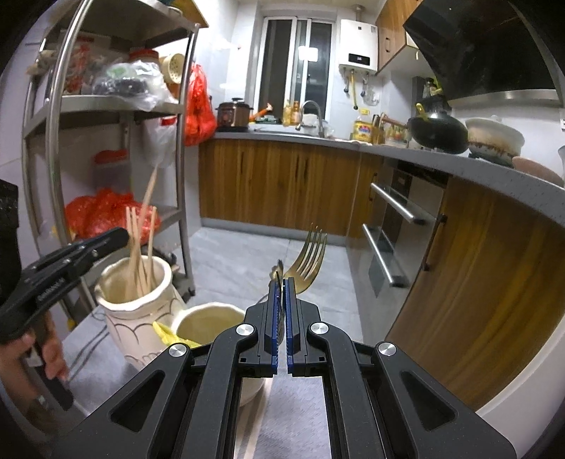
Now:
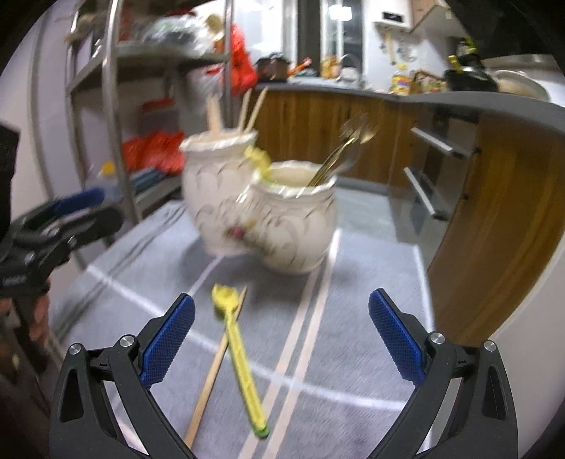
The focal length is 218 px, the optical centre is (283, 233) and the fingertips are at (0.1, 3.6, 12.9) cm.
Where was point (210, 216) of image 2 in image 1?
[136, 362]
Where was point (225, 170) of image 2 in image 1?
[142, 326]
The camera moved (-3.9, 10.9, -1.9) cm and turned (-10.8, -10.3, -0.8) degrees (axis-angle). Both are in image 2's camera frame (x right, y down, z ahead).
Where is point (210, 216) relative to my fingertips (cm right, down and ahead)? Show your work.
Match in image 1: (136, 362)
Lens distortion: too large to triangulate
Estimated depth ≈ 21.1 cm
Right of the camera ≈ -7.3 cm
Down from the camera ≈ -1.7 cm
From the fingertips = (right, down, depth) - fingertips = (-7.3, -1.7, 21.1) - (0.1, 3.6, 12.9) = (-7.4, -5.3, 8.2) cm
Between the fingers? no
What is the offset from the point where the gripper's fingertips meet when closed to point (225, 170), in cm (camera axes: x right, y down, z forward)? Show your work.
Match in image 1: (142, 326)
Lens distortion: too large to triangulate
Estimated depth ≈ 19.3 cm
Right of the camera ≈ -5.4 cm
Down from the camera ≈ -5.9 cm
From the fingertips = (right, down, depth) - fingertips = (-5.4, -5.9, 19.3) - (0.1, 3.6, 12.9) = (-5.5, -9.5, 6.4) cm
Between the fingers? no
